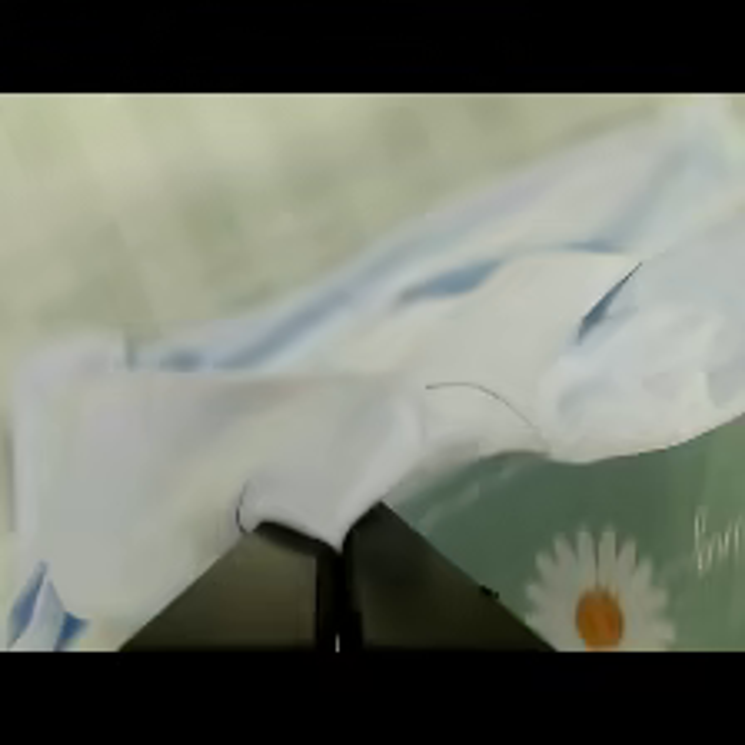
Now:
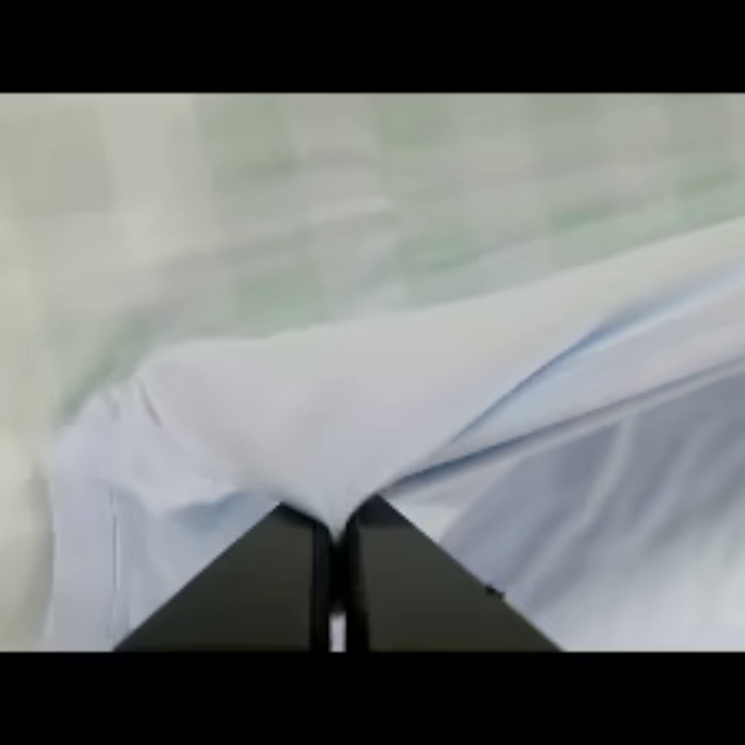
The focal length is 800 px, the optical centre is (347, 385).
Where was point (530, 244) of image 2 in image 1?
[176, 305]
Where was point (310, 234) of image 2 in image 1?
out of view
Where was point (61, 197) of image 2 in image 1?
out of view
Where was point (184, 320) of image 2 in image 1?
out of view
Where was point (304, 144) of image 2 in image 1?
out of view
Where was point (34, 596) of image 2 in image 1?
out of view
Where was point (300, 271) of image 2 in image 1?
out of view
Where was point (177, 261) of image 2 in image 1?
out of view
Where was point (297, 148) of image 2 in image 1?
out of view
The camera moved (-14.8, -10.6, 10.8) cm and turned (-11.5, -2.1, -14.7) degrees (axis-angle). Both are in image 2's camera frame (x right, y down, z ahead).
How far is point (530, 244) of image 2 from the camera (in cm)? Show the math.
In image 1: (176, 305)
Lens distortion: small
Without the rotation = (176, 305) rotated by (11.5, 2.1, 14.7) degrees = (247, 101)
Parallax in x = 247 − 530 = -283 px
Pixels from centre = 247 − 347 = -100 px
Depth = (focal length × move right − pixels from centre × move ahead) ÷ parallax = (800 × (-14.8) − (-100) × 10.8) ÷ (-283) = (-11840 − (-1080)) ÷ (-283) = -10760 ÷ (-283) = 38.0 cm
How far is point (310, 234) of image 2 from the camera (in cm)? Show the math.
In image 1: out of view, so can't triangulate
Depth ≈ 35.0 cm
